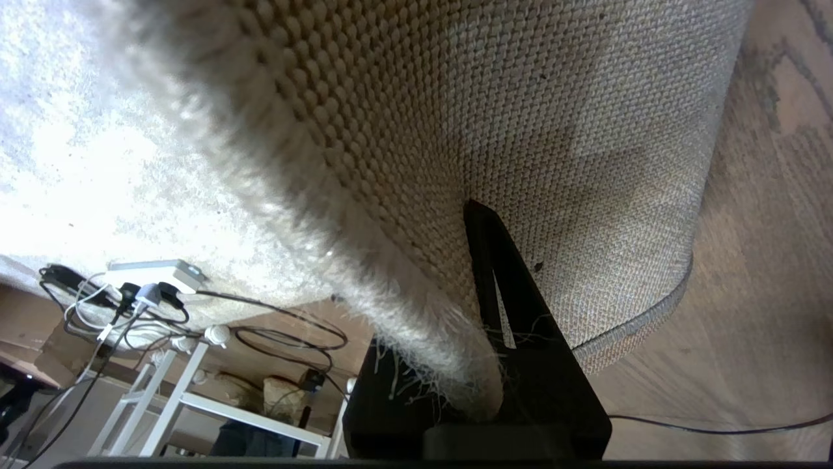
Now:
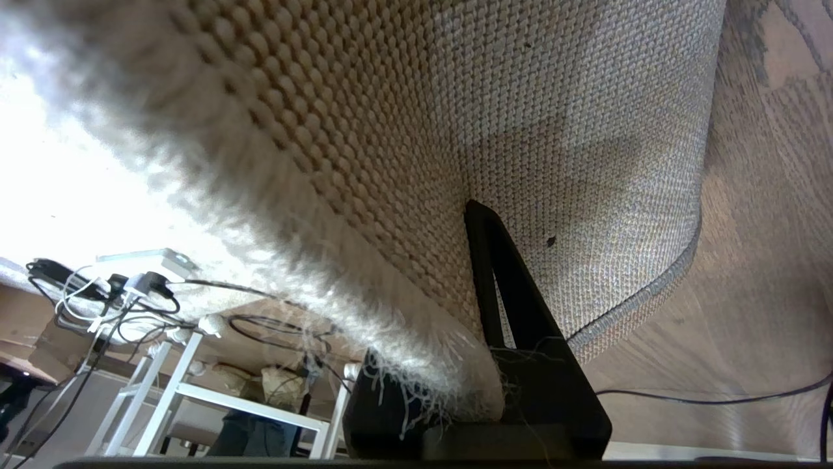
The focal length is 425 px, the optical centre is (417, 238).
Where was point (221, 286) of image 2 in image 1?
[230, 298]
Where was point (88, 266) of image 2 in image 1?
[100, 274]
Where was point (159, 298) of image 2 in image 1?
[168, 307]
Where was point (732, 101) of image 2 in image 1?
[744, 145]
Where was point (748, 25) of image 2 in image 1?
[762, 76]
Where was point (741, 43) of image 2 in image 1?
[755, 92]
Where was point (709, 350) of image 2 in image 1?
[716, 380]
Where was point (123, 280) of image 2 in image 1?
[135, 289]
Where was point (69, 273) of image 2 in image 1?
[81, 280]
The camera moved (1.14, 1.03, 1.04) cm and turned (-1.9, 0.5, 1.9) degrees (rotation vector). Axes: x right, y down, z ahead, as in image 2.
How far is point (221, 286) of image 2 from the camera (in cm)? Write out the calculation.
Match in image 1: (230, 298)
Lens distortion: small
Without the rotation = (230, 298) rotated by (1.9, -0.5, -1.9) degrees = (228, 290)
Parallax in x = 228 - 221 = 7 px, too small to triangulate
Depth ≈ 96.9 cm
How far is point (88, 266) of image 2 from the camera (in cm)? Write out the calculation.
Match in image 1: (100, 274)
Lens distortion: small
Without the rotation = (100, 274) rotated by (1.9, -0.5, -1.9) degrees = (96, 271)
Parallax in x = 96 - 88 = 8 px, too small to triangulate
Depth ≈ 118.3 cm
